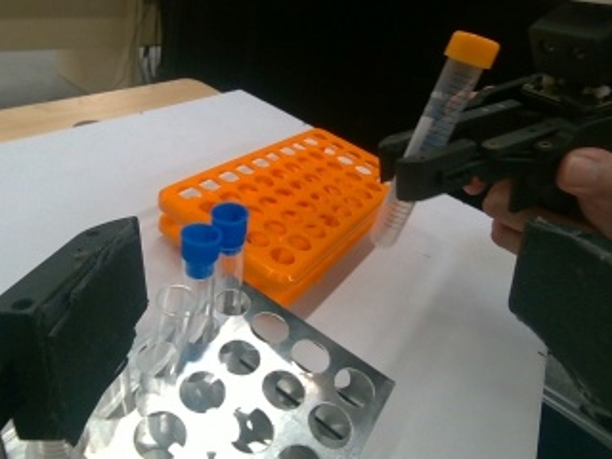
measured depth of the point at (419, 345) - 32 centimetres.
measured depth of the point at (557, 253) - 9 centimetres.
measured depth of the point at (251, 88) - 143 centimetres.
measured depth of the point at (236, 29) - 138 centimetres.
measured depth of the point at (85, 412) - 7 centimetres.
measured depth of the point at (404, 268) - 39 centimetres.
